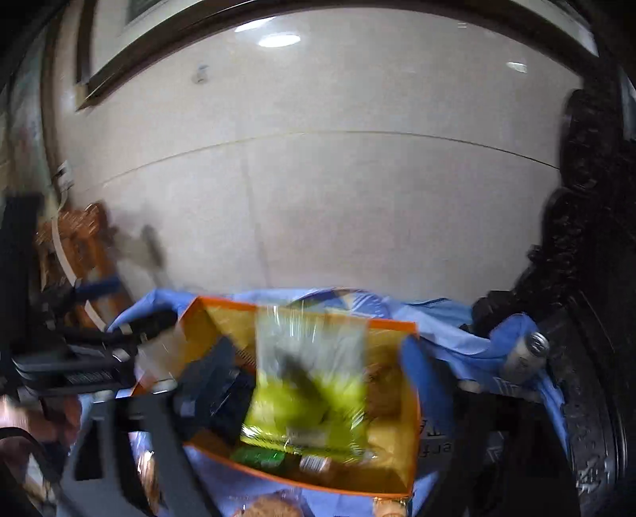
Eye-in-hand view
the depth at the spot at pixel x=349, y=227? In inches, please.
14.9
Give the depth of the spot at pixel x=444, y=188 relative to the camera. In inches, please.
12.2
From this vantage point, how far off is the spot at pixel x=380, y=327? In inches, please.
12.4
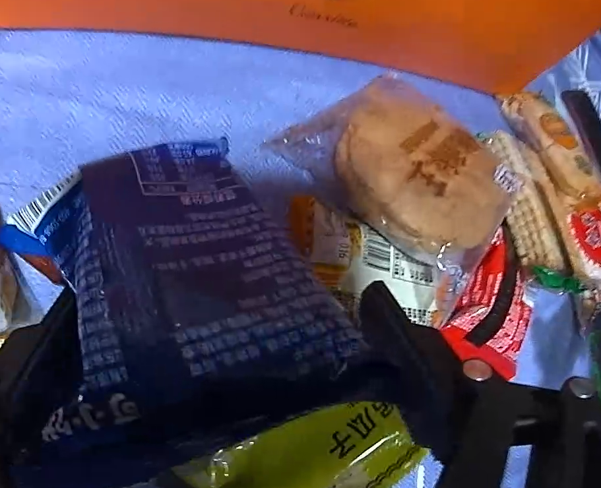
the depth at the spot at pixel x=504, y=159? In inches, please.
7.9
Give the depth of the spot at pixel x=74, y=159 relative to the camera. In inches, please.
5.1
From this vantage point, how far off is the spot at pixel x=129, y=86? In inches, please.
5.7
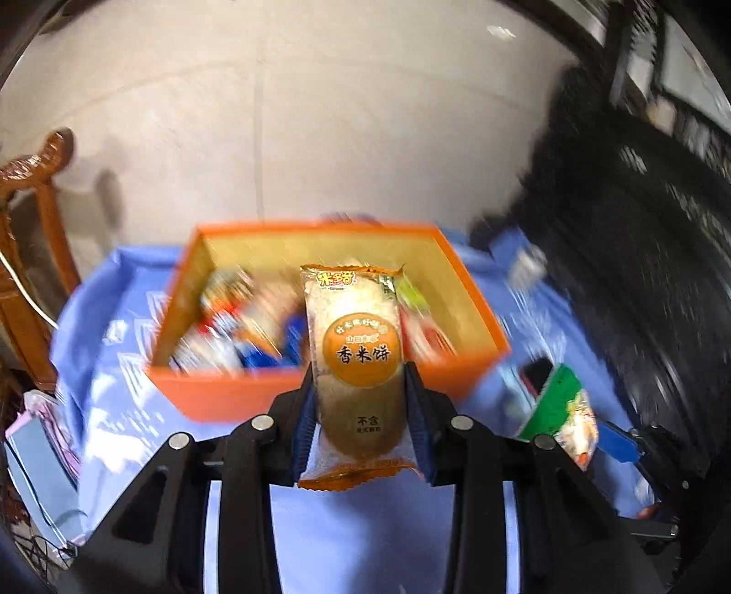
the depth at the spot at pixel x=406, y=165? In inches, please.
17.4
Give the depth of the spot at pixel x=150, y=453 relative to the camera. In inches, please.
8.5
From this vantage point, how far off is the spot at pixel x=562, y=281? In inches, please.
17.5
